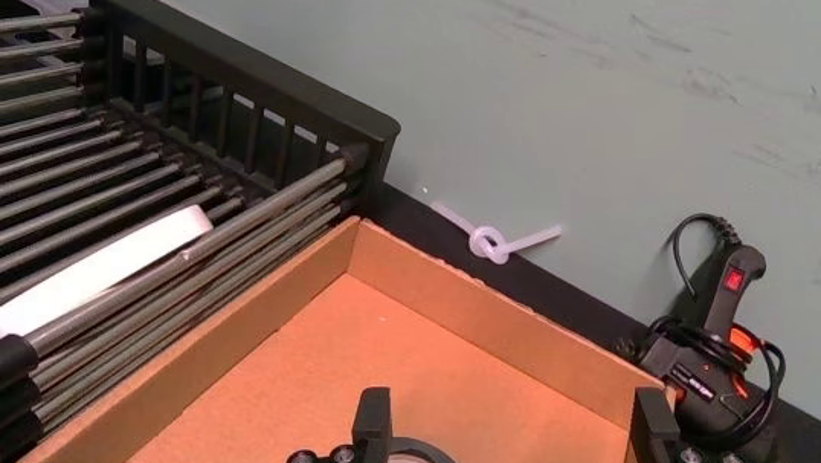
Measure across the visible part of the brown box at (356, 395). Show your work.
Actual span ≈ 24.7 cm
Opposite edges: (64, 427), (633, 366)
Span in pixels = √((633 - 64)² + (427 - 366)²) = 572 px
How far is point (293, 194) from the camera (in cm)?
27.6
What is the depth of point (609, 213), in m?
0.399
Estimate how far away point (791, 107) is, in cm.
33.1
